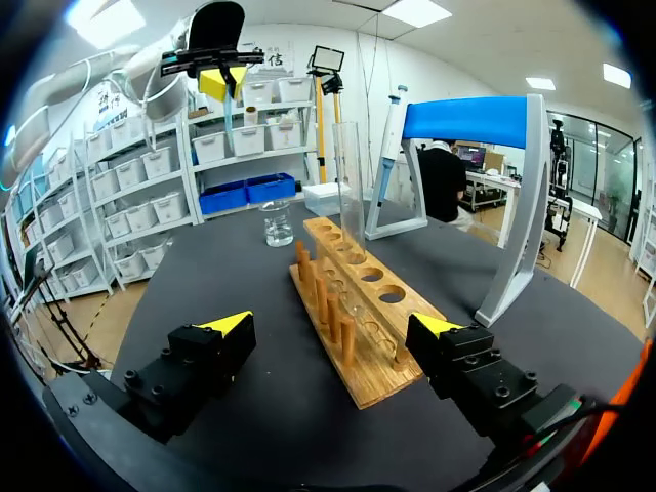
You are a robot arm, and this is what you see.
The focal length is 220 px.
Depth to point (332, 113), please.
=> approx. 2.18 metres
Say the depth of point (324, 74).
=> approx. 1.44 metres
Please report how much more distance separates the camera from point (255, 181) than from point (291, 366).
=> approx. 1.91 metres
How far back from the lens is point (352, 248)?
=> approx. 0.20 metres
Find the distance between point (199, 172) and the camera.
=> approx. 1.80 metres
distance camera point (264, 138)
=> approx. 1.66 metres
